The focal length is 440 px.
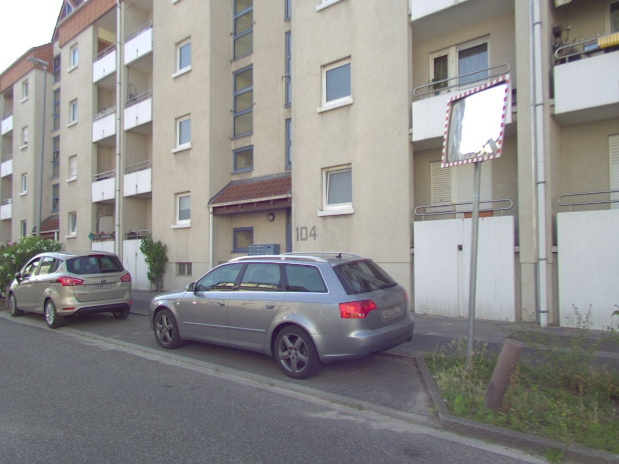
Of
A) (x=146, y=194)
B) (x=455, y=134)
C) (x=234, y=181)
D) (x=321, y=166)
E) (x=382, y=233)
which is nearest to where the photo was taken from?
(x=455, y=134)

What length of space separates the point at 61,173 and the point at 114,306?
1619 cm

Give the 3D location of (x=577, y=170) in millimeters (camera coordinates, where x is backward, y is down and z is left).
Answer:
(-9481, -1230, -5485)

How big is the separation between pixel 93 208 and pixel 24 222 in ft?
27.3

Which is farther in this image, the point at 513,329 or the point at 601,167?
the point at 601,167

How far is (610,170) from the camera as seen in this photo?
9.16m

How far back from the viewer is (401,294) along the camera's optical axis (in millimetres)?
5563

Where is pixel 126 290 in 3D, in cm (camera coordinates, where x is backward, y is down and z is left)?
(-934, 124, 404)

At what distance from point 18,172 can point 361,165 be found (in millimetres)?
24328

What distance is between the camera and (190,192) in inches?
601

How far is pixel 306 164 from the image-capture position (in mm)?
12161

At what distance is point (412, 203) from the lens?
34.1 feet

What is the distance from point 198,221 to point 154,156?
573 cm

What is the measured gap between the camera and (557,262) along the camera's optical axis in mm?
8612

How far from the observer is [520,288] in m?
8.94

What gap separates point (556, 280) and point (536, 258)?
509 mm

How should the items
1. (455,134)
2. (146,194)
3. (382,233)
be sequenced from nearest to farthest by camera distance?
(455,134), (382,233), (146,194)

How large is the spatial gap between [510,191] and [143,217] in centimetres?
1473

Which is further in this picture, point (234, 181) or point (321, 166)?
point (234, 181)

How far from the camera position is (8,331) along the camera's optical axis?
868 cm

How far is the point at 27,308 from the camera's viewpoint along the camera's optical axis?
9379 millimetres

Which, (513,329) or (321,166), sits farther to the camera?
(321,166)

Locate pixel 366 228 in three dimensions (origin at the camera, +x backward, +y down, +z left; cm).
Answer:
(-1093, -9, -139)
